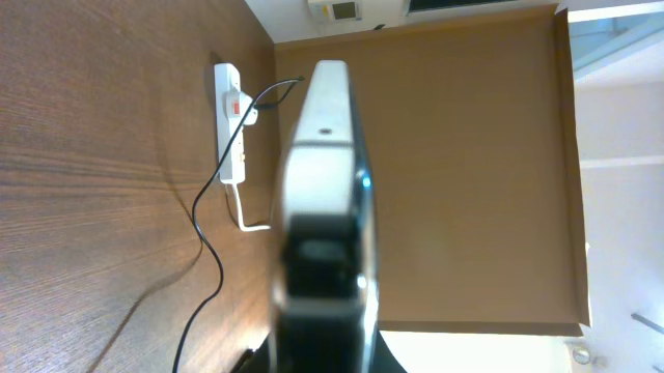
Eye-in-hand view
- What is the distance between the camera and pixel (625, 231), in cm? Roughly is fine. Digits only.
= 194
- How far does pixel (143, 357) sit from pixel (612, 207), in cm? Roughly is fine. Digits only.
= 243
- please estimate depth for pixel (28, 325)
Measure in cm. Roughly is fine. Digits only.
= 24
- camera distance: pixel (441, 102) less than pixel (161, 212)? Reply YES or NO.
= NO
- Tell me the distance between the camera and pixel (612, 207). Measure in cm. Roughly is fine. Digits only.
= 195
- Could you estimate how far pixel (143, 357) is from the camera, in cm? Roughly is fine. Digits only.
= 36
- In the actual world, pixel (28, 325) is how far from pixel (625, 231), in cm? Roughly is fine. Digits only.
= 257
